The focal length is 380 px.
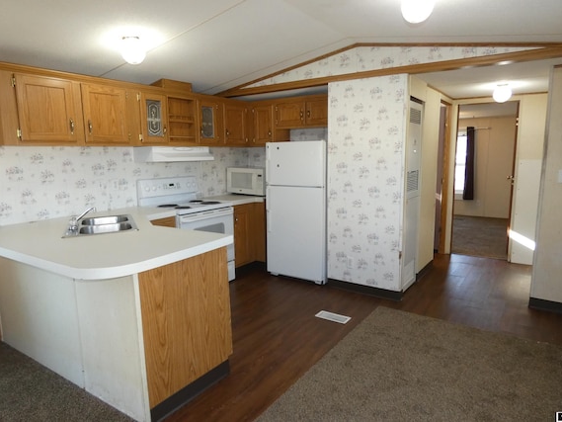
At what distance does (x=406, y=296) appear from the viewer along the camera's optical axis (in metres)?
3.94

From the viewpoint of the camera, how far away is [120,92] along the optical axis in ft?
11.5

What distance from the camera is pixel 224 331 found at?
2.54 m

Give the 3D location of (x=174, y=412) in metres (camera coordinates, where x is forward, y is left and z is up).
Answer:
(2.21, 0.62, -1.18)

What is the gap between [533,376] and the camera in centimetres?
249

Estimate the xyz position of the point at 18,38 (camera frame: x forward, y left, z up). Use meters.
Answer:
(2.64, 1.83, 1.21)

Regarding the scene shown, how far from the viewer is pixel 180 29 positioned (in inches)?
113

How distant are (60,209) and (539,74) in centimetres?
484

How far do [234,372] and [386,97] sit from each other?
2808mm

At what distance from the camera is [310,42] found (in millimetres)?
3520

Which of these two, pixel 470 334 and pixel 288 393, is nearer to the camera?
pixel 288 393

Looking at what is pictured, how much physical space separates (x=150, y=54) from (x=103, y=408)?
2755mm

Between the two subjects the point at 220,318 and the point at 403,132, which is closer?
the point at 220,318

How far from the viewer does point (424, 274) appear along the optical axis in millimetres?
4656

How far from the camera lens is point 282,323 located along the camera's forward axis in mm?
3356

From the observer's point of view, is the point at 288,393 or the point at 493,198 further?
the point at 493,198

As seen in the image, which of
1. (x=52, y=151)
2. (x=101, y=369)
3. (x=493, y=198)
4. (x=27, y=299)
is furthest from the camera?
(x=493, y=198)

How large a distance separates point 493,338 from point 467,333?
7.3 inches

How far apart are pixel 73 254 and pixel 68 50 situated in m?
1.81

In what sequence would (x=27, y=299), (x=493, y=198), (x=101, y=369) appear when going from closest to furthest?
(x=101, y=369)
(x=27, y=299)
(x=493, y=198)

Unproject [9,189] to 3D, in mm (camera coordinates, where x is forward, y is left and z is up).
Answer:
(3142, 2258, 181)

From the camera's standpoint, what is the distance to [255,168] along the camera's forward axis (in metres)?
5.14

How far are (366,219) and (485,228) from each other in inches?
184
